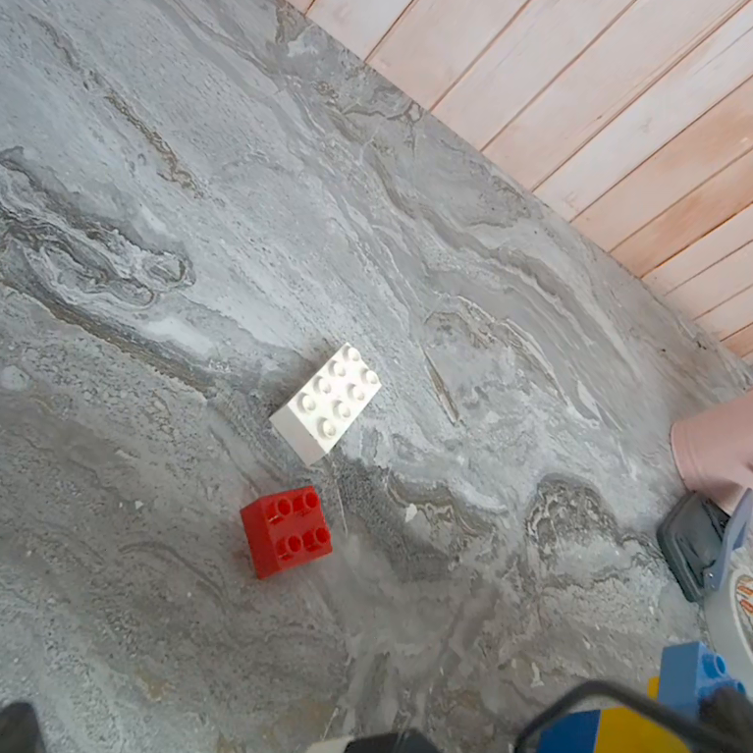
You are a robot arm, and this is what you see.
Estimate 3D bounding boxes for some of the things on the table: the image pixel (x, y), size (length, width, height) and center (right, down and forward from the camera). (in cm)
red toy brick: [287, 530], [3.0, 2.9, 2.1], [-4.3, 6.7, 30.8] cm
white toy brick: [326, 405], [5.8, 3.1, 2.3], [-2.7, 1.3, 35.4] cm

